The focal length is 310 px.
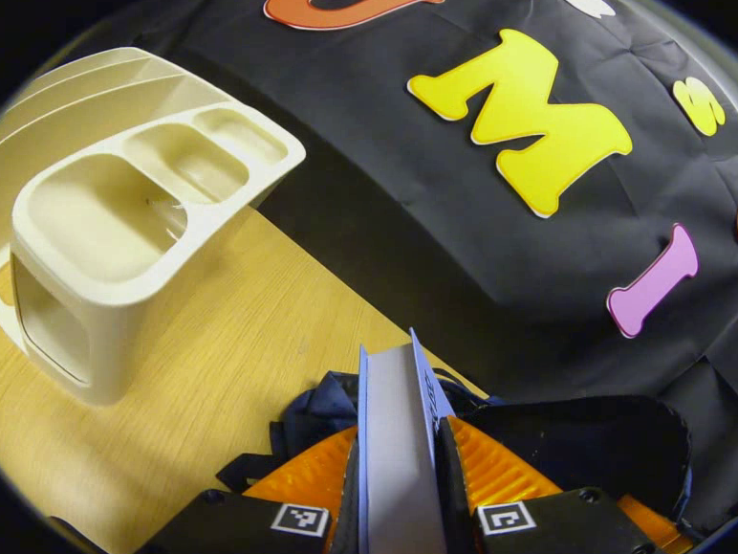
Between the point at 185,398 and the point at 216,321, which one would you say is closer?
the point at 185,398

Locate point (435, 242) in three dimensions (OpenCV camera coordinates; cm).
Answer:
(10.9, -6.6, 49.0)

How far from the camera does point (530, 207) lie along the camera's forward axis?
45.5 cm

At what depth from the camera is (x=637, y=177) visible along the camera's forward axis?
37.5 centimetres

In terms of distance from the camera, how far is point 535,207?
45.2 centimetres

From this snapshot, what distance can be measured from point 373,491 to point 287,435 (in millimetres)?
163

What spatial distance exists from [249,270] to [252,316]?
0.271ft

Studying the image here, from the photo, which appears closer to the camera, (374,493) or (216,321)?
(374,493)

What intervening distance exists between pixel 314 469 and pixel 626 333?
2.150 ft

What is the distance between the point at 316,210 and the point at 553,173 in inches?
16.02

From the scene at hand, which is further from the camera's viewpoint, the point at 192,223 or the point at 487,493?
the point at 192,223

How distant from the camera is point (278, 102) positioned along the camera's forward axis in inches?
16.13

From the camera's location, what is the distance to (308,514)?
57 millimetres

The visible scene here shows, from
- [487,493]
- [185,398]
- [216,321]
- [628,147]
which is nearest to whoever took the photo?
[487,493]

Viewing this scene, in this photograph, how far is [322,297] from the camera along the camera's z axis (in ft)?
1.53

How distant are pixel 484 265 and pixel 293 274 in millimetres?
317

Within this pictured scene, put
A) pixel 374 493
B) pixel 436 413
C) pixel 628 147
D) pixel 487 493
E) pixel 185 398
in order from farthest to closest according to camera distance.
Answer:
pixel 628 147 → pixel 185 398 → pixel 436 413 → pixel 374 493 → pixel 487 493

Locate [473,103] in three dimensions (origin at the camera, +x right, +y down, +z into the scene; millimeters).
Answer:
(158, -327, 397)

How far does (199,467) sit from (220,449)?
2.9 cm

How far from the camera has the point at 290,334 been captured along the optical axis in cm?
35.5

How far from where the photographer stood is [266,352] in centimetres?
30.6

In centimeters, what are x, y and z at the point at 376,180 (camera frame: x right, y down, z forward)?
(0.8, -17.4, 45.7)

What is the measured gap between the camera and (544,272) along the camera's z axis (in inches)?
18.70
